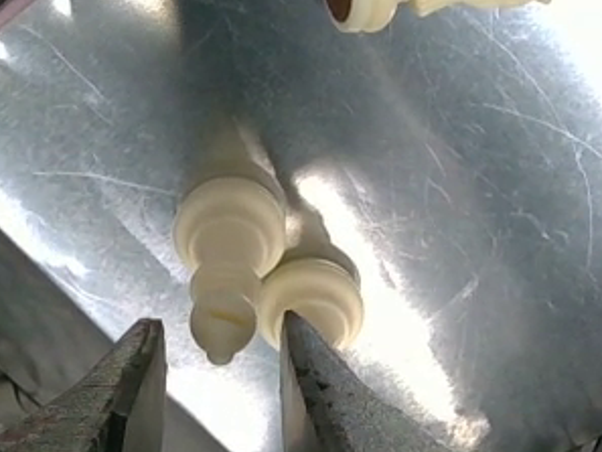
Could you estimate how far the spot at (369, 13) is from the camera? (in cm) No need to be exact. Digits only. 13
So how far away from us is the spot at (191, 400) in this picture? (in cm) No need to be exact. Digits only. 20
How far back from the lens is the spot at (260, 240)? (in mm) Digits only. 163
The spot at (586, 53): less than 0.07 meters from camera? no
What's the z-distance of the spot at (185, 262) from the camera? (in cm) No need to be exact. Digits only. 17
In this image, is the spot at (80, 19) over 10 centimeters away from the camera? yes
